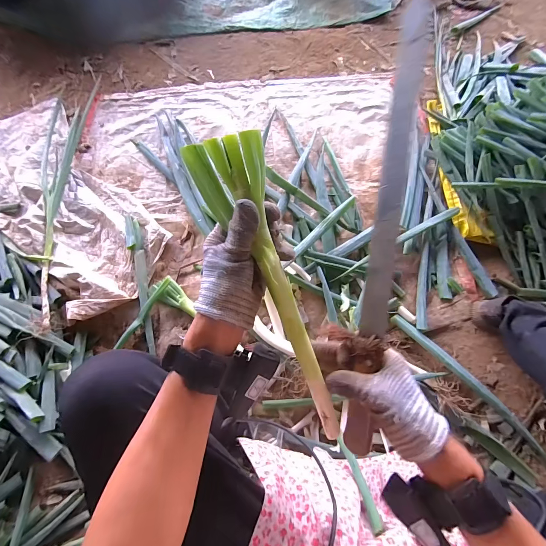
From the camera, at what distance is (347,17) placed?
1.15 meters

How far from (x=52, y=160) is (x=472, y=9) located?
179.4 cm

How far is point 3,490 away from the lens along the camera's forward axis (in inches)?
24.78

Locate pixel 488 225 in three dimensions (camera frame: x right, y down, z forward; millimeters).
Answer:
(609, -136, 815)

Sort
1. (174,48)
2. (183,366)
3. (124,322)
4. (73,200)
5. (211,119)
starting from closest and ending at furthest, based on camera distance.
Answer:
1. (183,366)
2. (124,322)
3. (73,200)
4. (211,119)
5. (174,48)

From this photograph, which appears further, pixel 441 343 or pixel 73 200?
pixel 73 200

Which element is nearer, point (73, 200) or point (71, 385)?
point (71, 385)

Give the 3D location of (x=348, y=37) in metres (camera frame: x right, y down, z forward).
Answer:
(0.305, -0.955, 1.119)

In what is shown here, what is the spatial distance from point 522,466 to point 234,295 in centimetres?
81.4

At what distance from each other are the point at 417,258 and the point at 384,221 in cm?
60.6

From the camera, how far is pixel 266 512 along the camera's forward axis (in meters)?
0.32

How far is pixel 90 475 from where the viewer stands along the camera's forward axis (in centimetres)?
27.2

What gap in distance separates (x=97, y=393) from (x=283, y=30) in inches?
55.13

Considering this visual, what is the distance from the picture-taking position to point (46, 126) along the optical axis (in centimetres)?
94.9

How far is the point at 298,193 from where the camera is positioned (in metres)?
0.82

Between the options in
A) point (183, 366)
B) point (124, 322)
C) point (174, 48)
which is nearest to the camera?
point (183, 366)

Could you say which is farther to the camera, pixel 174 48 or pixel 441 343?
pixel 174 48

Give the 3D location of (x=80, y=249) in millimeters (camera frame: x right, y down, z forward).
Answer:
(-558, -70, 815)

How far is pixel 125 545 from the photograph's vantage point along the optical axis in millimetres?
215

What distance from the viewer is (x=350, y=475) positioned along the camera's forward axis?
19.49 inches

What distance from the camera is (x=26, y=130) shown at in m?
0.95

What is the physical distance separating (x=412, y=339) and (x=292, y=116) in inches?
31.69

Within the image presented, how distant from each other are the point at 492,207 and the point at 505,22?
3.416ft
